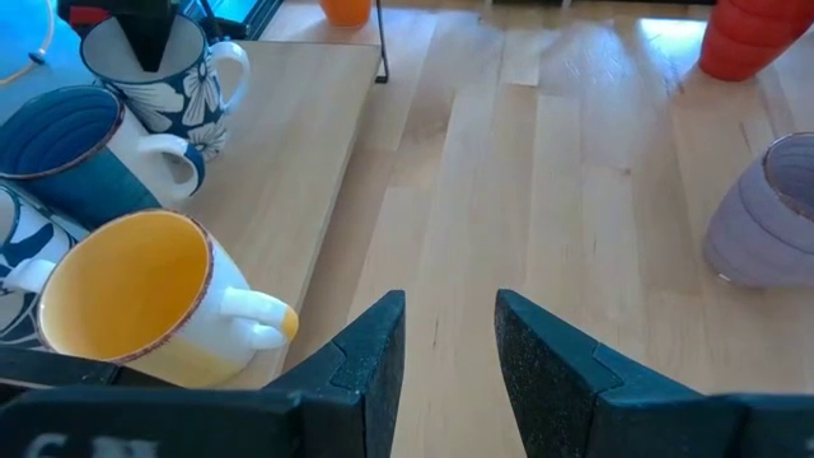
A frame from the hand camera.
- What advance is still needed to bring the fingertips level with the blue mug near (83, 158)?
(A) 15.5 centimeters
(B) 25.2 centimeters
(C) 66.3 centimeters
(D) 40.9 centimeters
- (A) 15.5 centimeters
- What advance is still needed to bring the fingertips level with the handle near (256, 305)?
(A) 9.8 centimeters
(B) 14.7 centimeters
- (A) 9.8 centimeters
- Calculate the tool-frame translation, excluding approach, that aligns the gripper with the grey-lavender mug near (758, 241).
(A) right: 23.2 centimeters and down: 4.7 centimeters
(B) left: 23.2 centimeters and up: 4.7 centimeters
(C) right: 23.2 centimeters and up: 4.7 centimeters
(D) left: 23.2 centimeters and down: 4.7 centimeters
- (A) right: 23.2 centimeters and down: 4.7 centimeters
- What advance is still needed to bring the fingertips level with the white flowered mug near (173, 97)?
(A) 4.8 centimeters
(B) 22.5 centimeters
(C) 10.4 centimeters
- (B) 22.5 centimeters
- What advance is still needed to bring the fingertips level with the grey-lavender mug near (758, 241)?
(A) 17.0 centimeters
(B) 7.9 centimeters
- (A) 17.0 centimeters
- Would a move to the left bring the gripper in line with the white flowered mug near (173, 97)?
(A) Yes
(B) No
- (A) Yes
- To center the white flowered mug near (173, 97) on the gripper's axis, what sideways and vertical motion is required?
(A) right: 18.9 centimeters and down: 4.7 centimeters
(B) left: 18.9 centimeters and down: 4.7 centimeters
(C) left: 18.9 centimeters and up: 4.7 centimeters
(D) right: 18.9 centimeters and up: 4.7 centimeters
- (C) left: 18.9 centimeters and up: 4.7 centimeters
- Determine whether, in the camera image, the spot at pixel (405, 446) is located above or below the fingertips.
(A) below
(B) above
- (A) below
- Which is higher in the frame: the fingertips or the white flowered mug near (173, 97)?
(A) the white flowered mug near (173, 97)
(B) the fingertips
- (A) the white flowered mug near (173, 97)
